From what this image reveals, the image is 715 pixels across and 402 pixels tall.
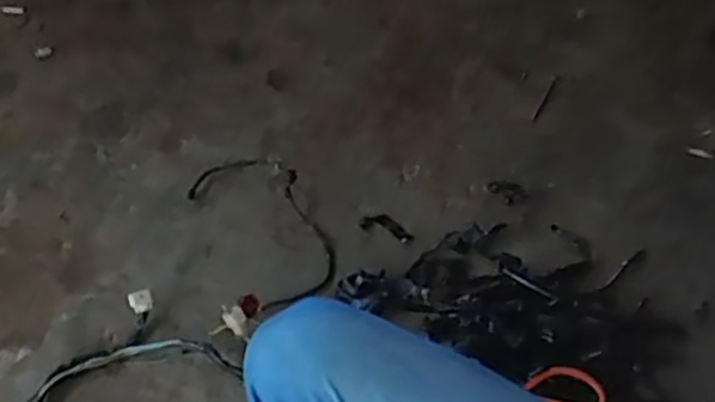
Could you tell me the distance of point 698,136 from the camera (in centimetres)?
113.0

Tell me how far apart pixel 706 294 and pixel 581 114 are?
0.35m

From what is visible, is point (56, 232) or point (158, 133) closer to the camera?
point (56, 232)

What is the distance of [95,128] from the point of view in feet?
3.77

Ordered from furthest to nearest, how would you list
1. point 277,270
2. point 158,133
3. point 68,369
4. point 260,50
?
point 260,50
point 158,133
point 277,270
point 68,369

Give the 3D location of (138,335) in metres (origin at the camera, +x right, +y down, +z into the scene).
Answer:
(-0.276, 0.169, 0.910)

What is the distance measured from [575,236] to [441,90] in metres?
0.38

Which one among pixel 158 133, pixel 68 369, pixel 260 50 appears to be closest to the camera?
pixel 68 369

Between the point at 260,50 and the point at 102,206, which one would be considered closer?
the point at 102,206

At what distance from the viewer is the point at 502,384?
55.7cm

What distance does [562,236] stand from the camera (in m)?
1.02

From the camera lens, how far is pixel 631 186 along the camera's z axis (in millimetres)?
1075

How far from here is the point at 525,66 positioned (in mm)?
1309

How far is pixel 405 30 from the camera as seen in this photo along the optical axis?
1340mm

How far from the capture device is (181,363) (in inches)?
34.83

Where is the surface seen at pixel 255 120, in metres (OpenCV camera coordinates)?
(-0.162, -0.128, 1.148)

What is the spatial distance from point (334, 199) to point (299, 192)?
5.2 centimetres

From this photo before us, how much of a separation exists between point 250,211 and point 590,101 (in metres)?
0.57

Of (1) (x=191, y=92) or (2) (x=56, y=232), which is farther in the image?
(1) (x=191, y=92)

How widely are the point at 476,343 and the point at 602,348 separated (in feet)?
0.51

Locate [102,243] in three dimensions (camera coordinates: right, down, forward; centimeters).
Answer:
(-35.4, 5.9, 100.5)

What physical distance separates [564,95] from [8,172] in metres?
0.87

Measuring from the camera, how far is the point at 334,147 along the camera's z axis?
1112 mm
